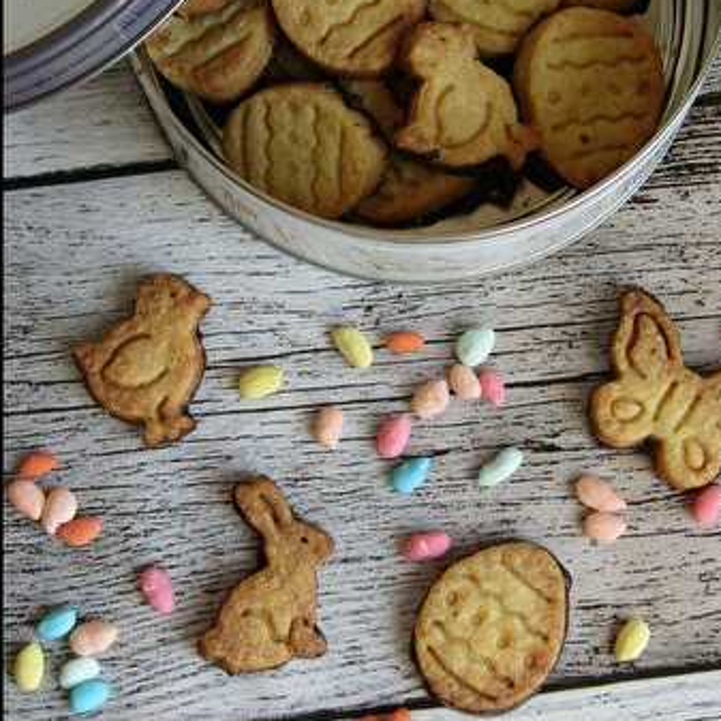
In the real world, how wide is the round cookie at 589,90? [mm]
44 mm
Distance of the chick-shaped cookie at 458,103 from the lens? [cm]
71.5 cm
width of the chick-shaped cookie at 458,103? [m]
0.037 m
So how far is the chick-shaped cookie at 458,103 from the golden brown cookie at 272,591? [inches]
6.1 in
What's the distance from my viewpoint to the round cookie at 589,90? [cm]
72.8 cm
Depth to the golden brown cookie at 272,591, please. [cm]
72.3 cm
